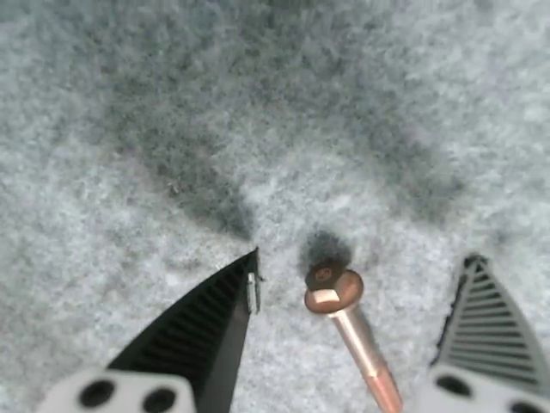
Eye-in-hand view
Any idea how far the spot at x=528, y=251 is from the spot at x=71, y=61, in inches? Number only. 6.3
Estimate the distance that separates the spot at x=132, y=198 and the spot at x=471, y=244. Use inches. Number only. 4.5
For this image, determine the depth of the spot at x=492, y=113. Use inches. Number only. 4.6
